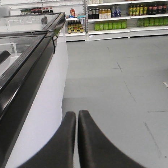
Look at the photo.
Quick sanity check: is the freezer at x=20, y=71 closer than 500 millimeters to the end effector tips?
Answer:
Yes
